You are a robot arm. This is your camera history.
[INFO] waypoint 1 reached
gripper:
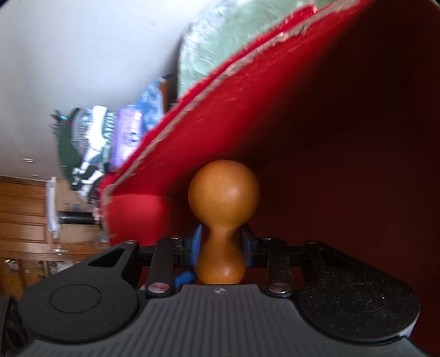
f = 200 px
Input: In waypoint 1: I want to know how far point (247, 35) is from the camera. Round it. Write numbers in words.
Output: twenty-four centimetres
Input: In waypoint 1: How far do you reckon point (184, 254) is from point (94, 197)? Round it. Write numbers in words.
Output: sixty-seven centimetres
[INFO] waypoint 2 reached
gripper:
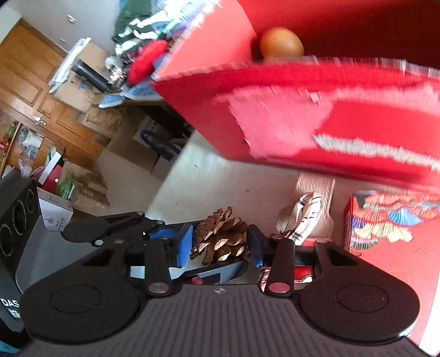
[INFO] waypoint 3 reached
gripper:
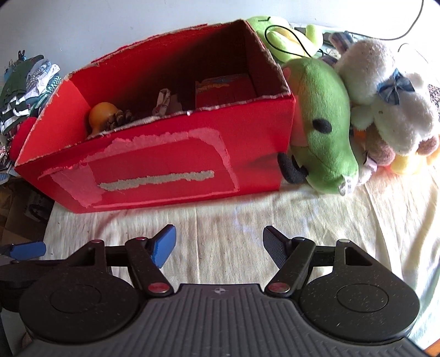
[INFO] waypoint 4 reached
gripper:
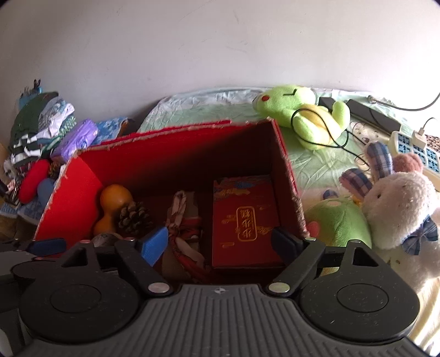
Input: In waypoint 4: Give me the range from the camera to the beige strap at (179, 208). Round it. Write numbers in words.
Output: twenty-six centimetres
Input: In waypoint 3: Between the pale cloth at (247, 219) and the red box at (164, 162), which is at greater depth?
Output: the pale cloth
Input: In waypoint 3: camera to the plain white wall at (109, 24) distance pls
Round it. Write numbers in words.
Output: forty-eight centimetres
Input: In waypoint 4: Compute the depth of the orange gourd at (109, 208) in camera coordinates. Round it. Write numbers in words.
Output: twenty-nine centimetres
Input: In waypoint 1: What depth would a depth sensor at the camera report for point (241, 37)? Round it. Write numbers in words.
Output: twenty-five centimetres
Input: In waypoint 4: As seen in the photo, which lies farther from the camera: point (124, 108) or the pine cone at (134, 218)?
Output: point (124, 108)
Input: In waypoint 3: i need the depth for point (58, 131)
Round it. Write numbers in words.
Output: twenty-three centimetres
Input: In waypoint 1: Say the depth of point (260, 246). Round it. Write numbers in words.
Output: ten centimetres
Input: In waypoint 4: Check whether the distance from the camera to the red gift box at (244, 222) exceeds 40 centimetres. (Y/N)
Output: N
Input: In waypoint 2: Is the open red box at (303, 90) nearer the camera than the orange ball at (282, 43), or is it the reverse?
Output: the open red box
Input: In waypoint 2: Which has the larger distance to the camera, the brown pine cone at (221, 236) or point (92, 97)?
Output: point (92, 97)
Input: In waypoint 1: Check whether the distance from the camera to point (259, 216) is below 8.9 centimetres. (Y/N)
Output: N
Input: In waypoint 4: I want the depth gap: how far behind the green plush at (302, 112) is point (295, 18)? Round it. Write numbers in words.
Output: six centimetres
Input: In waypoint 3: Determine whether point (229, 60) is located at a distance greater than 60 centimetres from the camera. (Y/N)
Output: N
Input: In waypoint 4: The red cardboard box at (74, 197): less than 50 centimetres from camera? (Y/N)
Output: Y
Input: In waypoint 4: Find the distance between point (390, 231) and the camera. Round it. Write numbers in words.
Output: twelve centimetres
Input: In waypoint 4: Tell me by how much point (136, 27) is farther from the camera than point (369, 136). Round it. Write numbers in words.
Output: seven centimetres
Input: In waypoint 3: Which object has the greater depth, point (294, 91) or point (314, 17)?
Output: point (314, 17)
